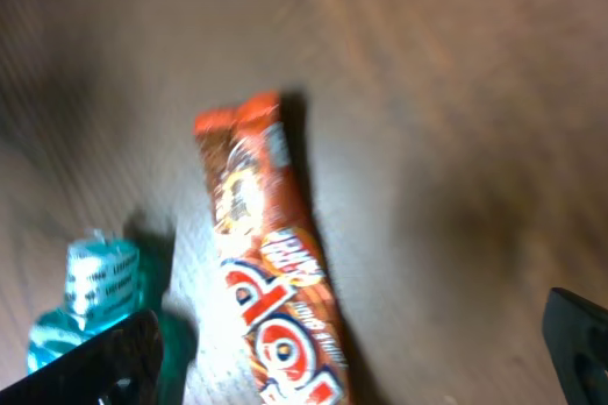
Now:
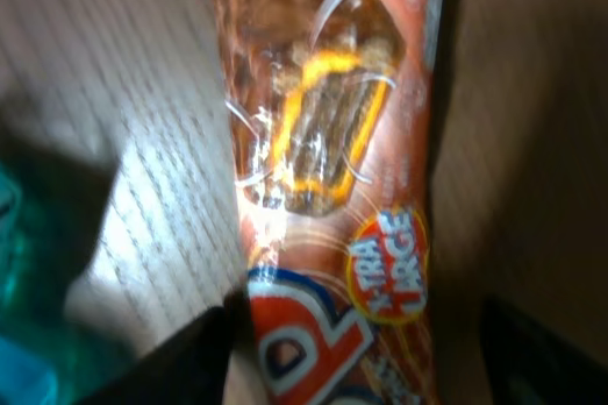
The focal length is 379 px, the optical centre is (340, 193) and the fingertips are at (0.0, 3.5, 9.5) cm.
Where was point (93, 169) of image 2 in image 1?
[167, 239]
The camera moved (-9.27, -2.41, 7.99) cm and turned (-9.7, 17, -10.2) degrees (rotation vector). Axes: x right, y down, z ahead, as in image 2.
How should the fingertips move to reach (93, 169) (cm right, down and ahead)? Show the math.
Same point in image 1: (167, 239)
Lens distortion: small
Without the rotation = (167, 239) rotated by (9.7, -17, 10.2) degrees = (4, 128)
Shift in x = 4 - 93 = -89 px
Pixels from centre = 4 - 340 = -336 px
Depth = (focal length * move right - pixels from centre * move ahead) / shift = (379 * (-9.27) - (-336) * 7.99) / (-89) = (-3513.33 - (-2684.64)) / (-89) = -828.69 / (-89) = 9.3 cm
Right of the camera = (x - centre x) * depth / focal length = (93 - 340) * 9.3 / 379 = -6.1 cm
Down from the camera = (y - centre y) * depth / focal length = (169 - 193) * 9.3 / 379 = -0.6 cm
Offset = (right, down, depth) - fingertips = (-6.1, -0.6, 9.3) - (0.0, 3.5, 9.5) = (-6.1, -4.1, -0.2) cm
Between the fingers? no
